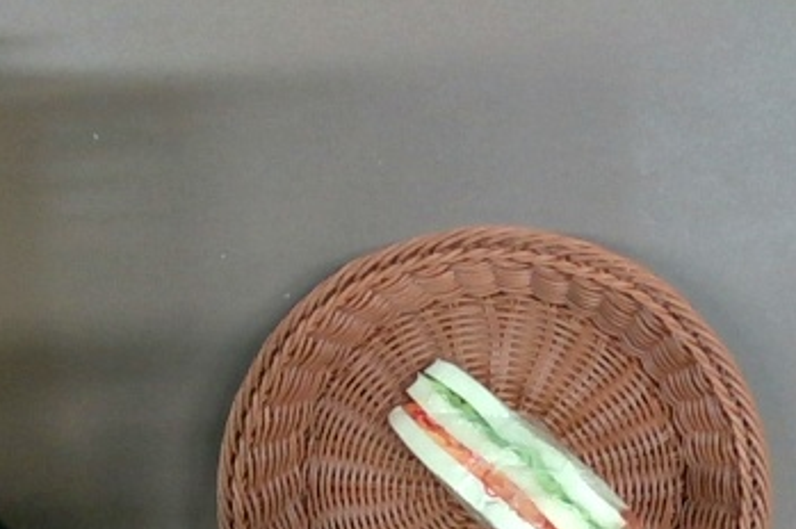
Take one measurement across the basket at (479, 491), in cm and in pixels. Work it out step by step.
Real size ≈ 28.8 cm
Edges: (220, 491), (767, 491)
Apparent size = 767 − 220 = 547 px
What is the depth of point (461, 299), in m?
0.49
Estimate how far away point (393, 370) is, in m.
0.49
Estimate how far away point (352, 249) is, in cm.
49.8
